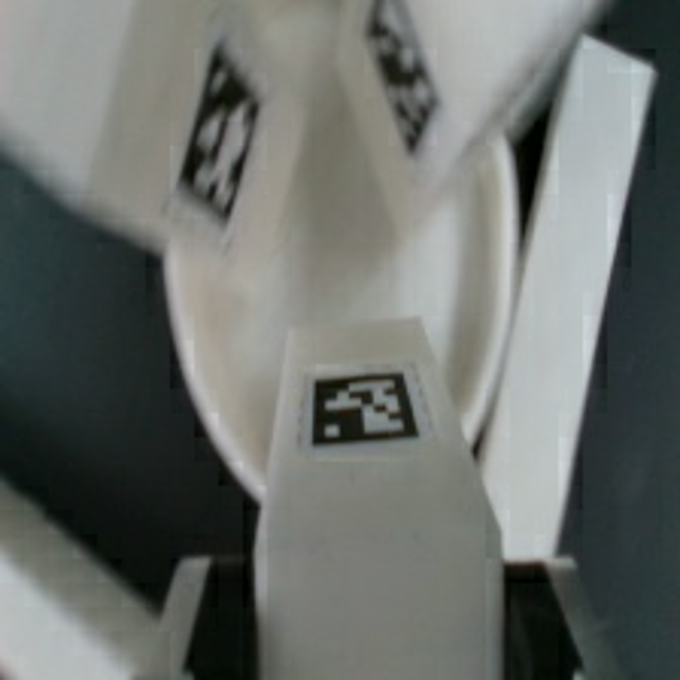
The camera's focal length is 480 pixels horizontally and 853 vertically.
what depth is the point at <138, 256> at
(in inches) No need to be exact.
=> about 7 inches
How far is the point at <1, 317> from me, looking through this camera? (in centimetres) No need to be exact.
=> about 20 centimetres
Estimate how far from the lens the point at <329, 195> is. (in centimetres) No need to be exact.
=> about 16 centimetres
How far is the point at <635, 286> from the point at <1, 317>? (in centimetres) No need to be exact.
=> about 24 centimetres
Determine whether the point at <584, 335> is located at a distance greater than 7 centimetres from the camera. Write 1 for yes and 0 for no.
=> 1
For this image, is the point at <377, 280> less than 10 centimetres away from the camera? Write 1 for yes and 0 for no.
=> 0
